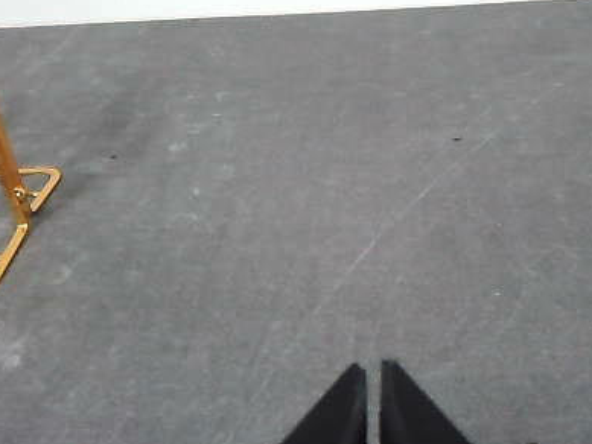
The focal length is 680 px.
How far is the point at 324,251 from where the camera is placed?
14.06 inches

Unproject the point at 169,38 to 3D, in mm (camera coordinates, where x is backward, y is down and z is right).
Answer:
(-661, -172, -117)

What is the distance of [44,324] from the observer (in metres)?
0.331

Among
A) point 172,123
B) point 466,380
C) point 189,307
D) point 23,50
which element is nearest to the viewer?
point 466,380

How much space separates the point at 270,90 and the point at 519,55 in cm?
21.3

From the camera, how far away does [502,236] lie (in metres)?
0.354

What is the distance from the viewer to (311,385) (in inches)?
11.11

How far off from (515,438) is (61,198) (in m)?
0.299

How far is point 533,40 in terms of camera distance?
1.931ft

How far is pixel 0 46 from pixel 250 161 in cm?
36.0

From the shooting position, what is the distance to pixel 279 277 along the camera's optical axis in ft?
1.128

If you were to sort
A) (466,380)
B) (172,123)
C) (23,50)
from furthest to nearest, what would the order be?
(23,50), (172,123), (466,380)

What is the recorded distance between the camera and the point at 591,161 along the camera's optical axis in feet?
1.340

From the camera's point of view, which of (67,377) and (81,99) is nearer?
(67,377)

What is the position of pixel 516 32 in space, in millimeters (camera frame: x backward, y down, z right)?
(-611, -174, 201)

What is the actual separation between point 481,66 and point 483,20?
0.120 meters

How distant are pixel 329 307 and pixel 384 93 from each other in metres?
0.249

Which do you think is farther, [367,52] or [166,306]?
[367,52]

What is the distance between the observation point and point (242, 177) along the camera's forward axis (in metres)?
0.430

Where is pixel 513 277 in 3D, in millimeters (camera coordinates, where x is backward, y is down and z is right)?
(-325, 27, 106)

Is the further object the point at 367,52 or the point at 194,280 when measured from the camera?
the point at 367,52

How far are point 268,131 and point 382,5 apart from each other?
288 millimetres

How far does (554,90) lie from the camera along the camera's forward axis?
0.499 metres
